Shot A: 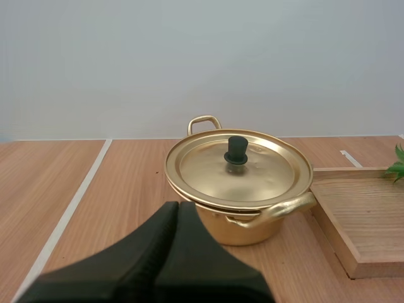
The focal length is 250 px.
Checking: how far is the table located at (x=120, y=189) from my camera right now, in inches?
Looks like 14.0 in.
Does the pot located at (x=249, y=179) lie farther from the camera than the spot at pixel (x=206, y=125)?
no
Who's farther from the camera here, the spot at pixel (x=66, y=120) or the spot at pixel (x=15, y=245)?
Farther: the spot at pixel (x=66, y=120)
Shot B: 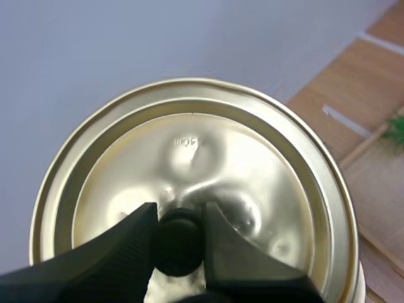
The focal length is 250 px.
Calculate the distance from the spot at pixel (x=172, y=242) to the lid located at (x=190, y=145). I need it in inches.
Somewhere around 2.4 in.
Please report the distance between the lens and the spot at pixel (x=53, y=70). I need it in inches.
About 7.6 in.
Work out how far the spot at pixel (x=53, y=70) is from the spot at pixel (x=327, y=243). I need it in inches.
Straight line: 8.9 in.
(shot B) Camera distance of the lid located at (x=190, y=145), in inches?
I'd say 6.0 in.
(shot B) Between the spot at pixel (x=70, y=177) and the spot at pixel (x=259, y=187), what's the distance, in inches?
4.5 in
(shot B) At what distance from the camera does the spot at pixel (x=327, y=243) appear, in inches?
It's about 5.2 in away.
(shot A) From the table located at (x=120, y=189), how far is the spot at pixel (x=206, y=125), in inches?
Close to 8.2 in.
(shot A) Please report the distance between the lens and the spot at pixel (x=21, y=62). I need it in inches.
15.8 in from the camera.
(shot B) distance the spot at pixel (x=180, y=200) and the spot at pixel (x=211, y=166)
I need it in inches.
It's about 1.1 in.
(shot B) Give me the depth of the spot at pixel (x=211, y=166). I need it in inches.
The spot at pixel (x=211, y=166) sits about 5.9 in away.
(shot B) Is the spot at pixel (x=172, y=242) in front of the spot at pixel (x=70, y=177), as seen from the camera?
yes
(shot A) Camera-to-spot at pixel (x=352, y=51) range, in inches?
16.9 in from the camera.
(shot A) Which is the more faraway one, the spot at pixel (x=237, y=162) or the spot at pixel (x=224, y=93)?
The spot at pixel (x=224, y=93), it's more distant.
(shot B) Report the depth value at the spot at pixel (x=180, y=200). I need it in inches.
The camera is 5.8 in from the spot at pixel (x=180, y=200).
